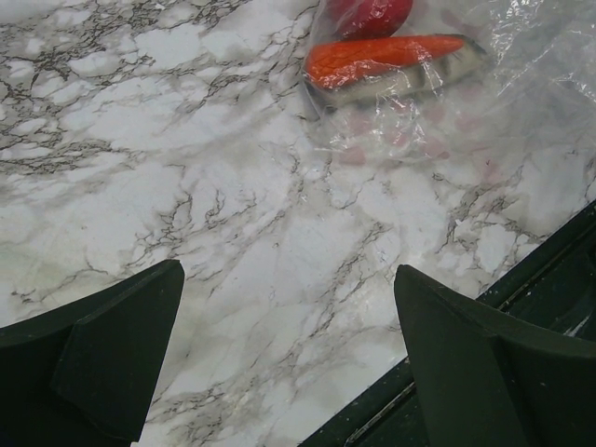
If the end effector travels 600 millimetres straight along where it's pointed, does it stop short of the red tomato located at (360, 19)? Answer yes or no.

No.

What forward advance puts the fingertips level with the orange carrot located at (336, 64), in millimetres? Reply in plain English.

Measured along the approach axis, the fingertips are short of the orange carrot located at (336, 64) by 245 millimetres.

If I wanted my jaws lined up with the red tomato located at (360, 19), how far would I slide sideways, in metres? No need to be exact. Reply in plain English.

The left/right displacement of the red tomato located at (360, 19) relative to the tool tip is 0.06 metres right.

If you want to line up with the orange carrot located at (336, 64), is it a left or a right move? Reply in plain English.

Measured against the claw, the orange carrot located at (336, 64) lies right.

